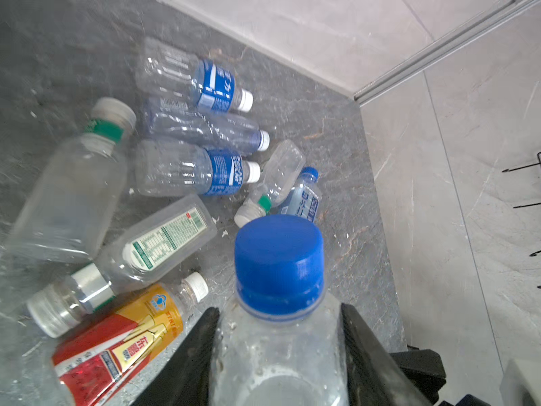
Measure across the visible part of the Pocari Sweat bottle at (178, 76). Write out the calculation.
Actual size ≈ 16.1 cm
Opposite edges: (139, 61), (251, 105)
Size in pixels = √((251 − 139)² + (105 − 61)²) = 120 px
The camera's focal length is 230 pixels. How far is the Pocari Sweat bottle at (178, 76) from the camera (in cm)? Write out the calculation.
Depth = focal length × actual size ÷ size in pixels = 230 × 16.1 ÷ 120 = 30.9 cm
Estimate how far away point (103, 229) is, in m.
0.219
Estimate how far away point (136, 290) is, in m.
0.248
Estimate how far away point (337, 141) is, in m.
0.604
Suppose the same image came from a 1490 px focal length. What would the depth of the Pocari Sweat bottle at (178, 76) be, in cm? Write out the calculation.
Depth = focal length × actual size ÷ size in pixels = 1490 × 16.1 ÷ 120 = 199.9 cm
